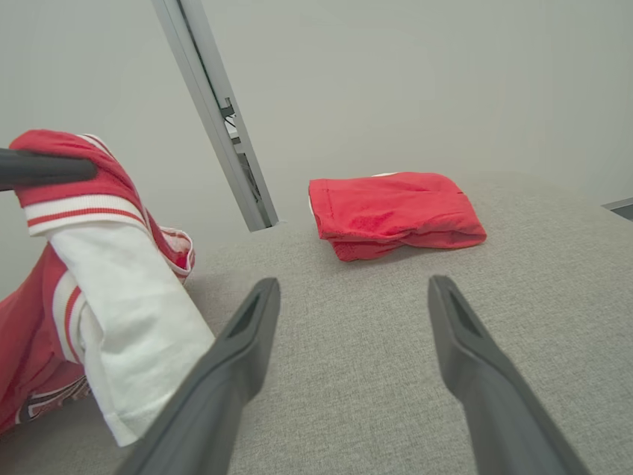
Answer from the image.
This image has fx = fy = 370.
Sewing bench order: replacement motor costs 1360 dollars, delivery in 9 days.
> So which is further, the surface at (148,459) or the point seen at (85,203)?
the point seen at (85,203)
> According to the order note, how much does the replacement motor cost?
The replacement motor costs 1360 dollars.
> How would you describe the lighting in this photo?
The lighting is soft and even, with only faint shadows.
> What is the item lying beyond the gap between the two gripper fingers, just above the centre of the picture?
It is a folded piece of red cloth.
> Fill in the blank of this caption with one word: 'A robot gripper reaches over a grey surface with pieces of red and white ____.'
Fabric
